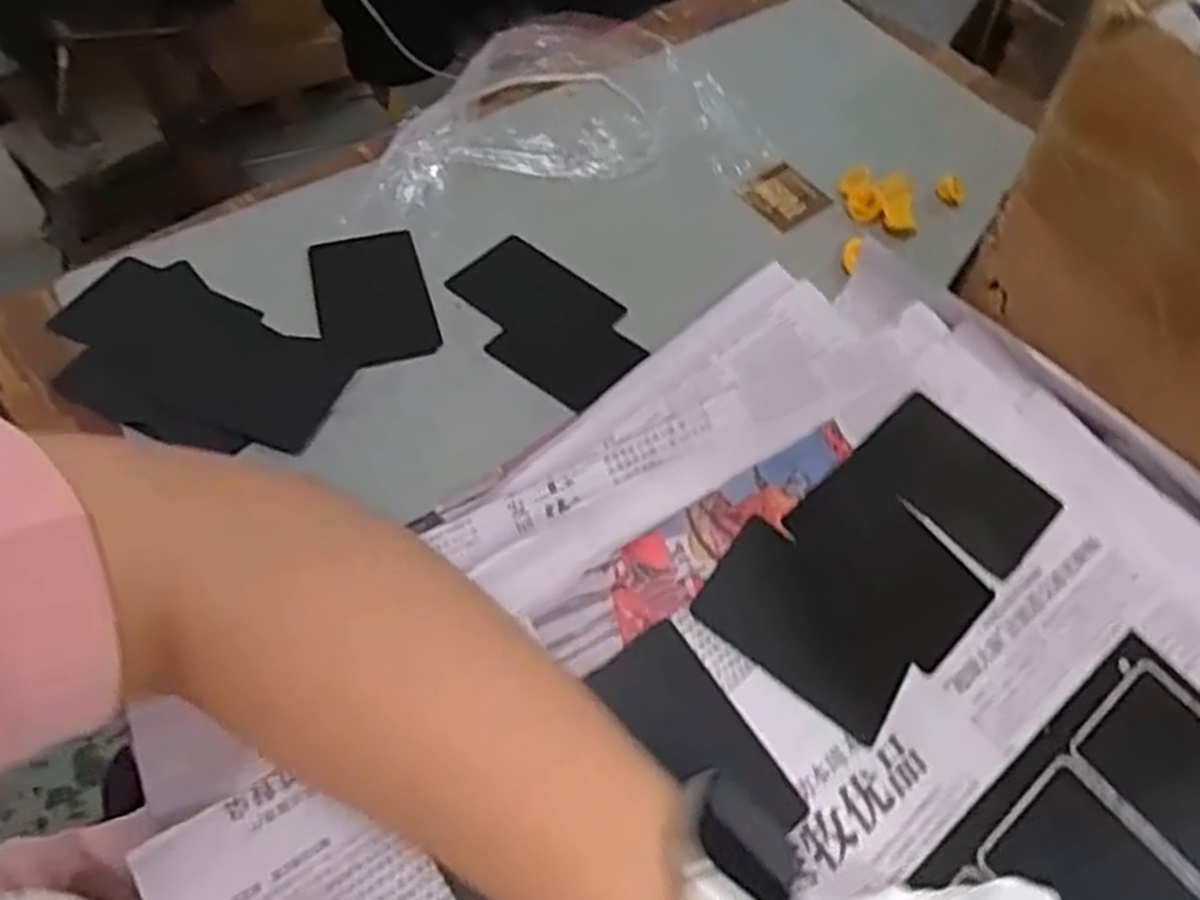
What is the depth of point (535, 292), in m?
0.481
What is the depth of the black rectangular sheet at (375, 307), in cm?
46.8
